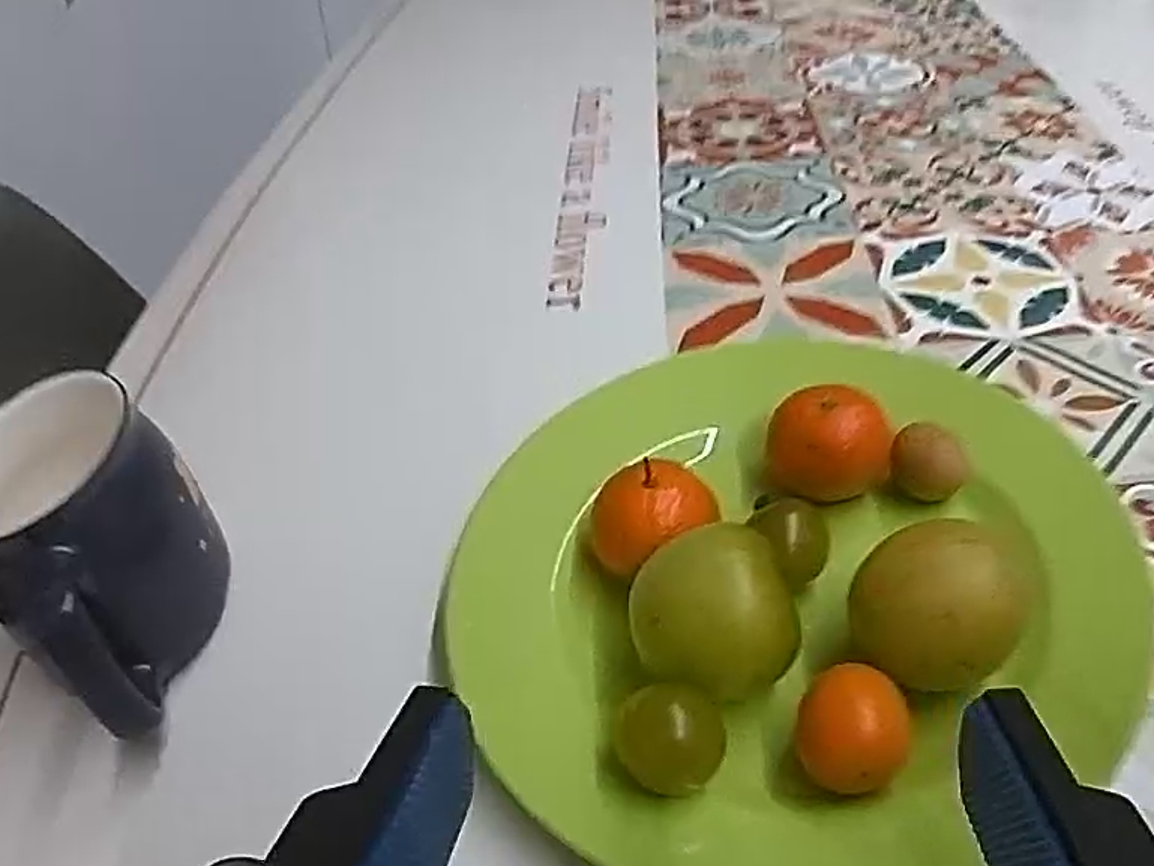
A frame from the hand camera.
> The dark blue mug or the yellow pear, which is larger in reality?
The dark blue mug.
> To move the dark blue mug seen at (87, 554) onto the spot where the yellow pear seen at (943, 604) is, which way and how far in camera left/right, up/down and forward/back? Give it in centimeters.
24.7 centimeters to the right, 1.0 centimeters down, 0.5 centimeters forward.
> Which direction, right or left, would a robot push the yellow pear to get it to the green apple?
Left.
